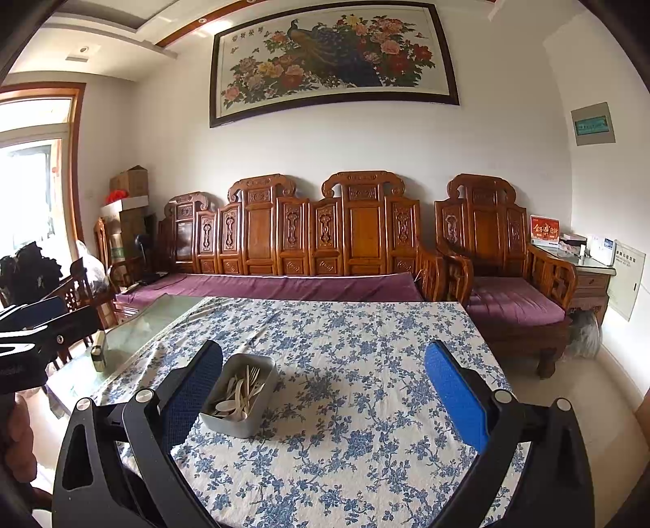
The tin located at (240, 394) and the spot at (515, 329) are one hundred nine centimetres apart.
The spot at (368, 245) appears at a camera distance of one hundred fifty-two centimetres.
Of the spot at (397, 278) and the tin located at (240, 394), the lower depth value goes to the tin located at (240, 394).
